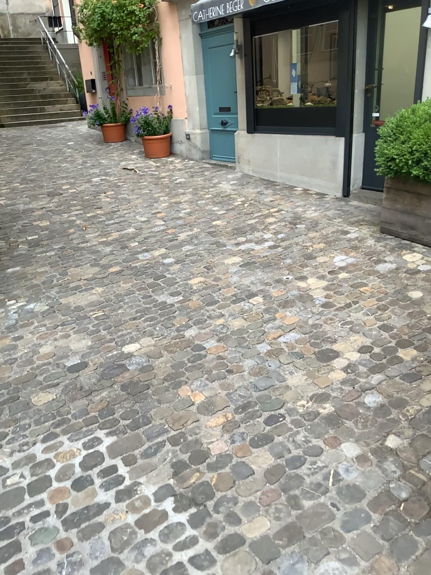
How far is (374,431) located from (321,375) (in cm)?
45

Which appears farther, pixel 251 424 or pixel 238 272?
pixel 238 272

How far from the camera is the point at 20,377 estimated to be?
2.63 m

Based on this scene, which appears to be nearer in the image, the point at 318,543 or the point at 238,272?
the point at 318,543

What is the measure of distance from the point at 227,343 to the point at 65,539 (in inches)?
55.3

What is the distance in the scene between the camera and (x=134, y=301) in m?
3.39

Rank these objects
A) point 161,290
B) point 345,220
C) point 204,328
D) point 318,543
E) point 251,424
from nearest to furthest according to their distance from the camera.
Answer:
point 318,543
point 251,424
point 204,328
point 161,290
point 345,220

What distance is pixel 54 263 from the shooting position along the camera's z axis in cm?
415

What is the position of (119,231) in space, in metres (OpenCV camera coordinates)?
(-0.96, -0.50, 4.78)

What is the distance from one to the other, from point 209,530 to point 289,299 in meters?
1.85

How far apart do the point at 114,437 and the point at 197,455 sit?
0.40 m

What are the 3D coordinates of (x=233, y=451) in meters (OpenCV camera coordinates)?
(0.08, 0.73, 2.05)

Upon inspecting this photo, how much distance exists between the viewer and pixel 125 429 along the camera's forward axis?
2211 mm

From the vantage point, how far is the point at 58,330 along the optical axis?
308 cm

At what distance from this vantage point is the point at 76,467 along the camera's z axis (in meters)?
2.00

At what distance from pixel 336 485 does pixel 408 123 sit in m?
3.01

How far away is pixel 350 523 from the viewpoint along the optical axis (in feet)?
5.61

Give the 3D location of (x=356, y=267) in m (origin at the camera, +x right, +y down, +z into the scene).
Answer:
(1.11, -0.11, 3.71)

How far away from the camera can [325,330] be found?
291 cm

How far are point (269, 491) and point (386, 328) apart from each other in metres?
1.43

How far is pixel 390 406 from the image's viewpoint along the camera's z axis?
7.40ft

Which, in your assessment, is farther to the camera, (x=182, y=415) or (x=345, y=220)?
(x=345, y=220)

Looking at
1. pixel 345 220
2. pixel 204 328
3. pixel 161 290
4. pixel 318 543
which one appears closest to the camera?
pixel 318 543
